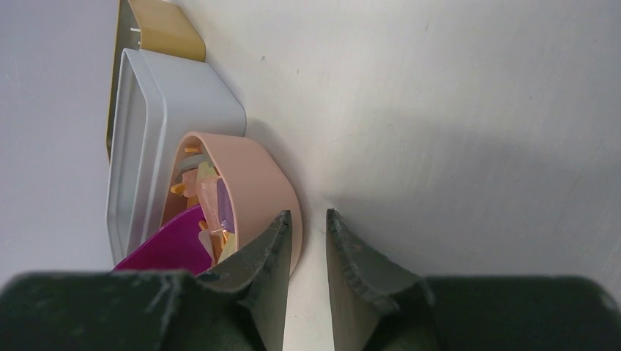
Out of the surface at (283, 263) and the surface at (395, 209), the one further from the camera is the surface at (395, 209).
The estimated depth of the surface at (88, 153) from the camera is 19.9 in.
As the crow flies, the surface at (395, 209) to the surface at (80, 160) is 21.8 in.
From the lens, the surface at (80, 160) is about 19.8 in away.
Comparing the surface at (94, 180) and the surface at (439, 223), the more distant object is the surface at (94, 180).
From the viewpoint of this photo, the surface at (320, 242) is 6.4 in away.
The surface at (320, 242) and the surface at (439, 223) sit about 2.6 in from each other.
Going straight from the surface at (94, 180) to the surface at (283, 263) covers 21.8 in.
